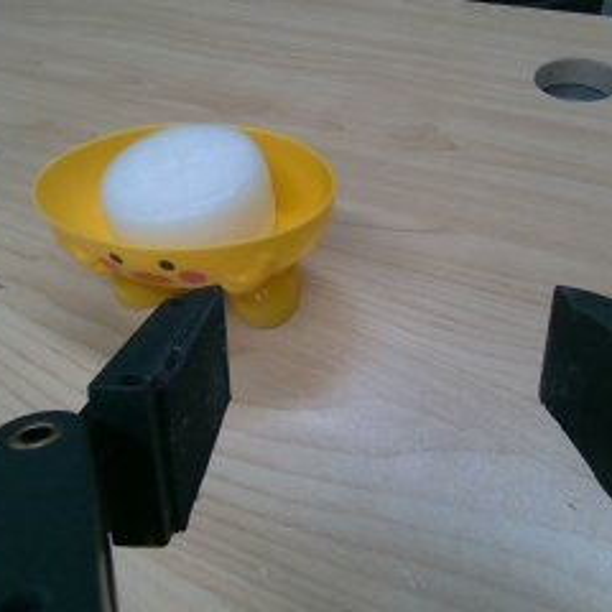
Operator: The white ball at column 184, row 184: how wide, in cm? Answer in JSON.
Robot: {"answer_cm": 6.2}
